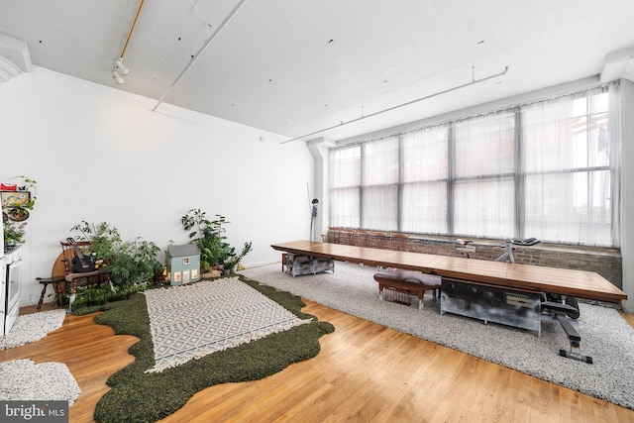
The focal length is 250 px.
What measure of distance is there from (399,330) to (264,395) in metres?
1.79

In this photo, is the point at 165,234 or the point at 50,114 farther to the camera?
the point at 165,234

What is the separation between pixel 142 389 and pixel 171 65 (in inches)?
162

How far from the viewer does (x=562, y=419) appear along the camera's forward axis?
5.64 ft

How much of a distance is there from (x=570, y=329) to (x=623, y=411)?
870 mm

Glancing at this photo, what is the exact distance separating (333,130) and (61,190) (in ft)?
19.1

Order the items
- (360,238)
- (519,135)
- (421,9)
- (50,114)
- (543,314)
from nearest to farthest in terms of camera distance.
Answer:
(421,9)
(543,314)
(50,114)
(519,135)
(360,238)

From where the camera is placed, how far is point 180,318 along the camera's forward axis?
325cm

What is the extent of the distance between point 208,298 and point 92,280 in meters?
1.98

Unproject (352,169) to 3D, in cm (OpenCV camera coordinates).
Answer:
(110, -131, 770)

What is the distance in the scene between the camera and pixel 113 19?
279 centimetres

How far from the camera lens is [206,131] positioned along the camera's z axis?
5691 millimetres

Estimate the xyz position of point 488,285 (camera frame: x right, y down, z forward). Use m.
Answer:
(2.13, 0.92, 3.04)

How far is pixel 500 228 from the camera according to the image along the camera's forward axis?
16.2ft

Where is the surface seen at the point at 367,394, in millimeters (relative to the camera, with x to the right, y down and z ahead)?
(397, 1454, 1944)

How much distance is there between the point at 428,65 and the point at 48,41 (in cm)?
523

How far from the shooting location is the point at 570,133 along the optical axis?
4254mm

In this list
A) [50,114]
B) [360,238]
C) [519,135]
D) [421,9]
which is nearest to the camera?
[421,9]

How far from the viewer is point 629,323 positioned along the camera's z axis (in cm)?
323

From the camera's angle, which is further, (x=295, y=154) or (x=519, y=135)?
(x=295, y=154)

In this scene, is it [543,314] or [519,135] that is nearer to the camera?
[543,314]

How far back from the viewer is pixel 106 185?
442cm

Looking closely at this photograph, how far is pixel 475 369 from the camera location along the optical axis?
7.48ft
